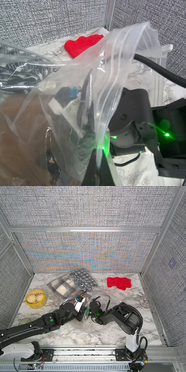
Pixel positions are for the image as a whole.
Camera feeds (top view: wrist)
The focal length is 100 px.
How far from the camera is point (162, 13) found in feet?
1.535

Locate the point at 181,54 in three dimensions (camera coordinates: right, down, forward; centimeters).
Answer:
(41.5, -17.1, 47.8)

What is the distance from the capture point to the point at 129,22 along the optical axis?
23.49 inches

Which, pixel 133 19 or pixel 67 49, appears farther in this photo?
pixel 133 19

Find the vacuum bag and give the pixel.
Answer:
(112, 64)

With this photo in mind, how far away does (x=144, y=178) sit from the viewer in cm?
24.6

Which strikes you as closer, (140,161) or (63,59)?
(140,161)

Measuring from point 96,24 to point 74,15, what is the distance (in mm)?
171

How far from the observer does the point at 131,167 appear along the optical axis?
25.7 cm

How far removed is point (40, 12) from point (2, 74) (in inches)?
12.57

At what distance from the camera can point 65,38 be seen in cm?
54.4

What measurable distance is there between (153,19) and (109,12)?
27.1 centimetres

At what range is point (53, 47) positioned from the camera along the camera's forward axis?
48.3 centimetres

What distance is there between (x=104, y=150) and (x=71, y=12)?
0.630 metres

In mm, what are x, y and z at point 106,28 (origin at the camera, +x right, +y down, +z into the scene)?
(94, -412, 711)

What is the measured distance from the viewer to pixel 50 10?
47.5cm

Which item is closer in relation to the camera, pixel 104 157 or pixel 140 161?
pixel 104 157

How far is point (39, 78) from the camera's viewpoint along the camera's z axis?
12.64 inches
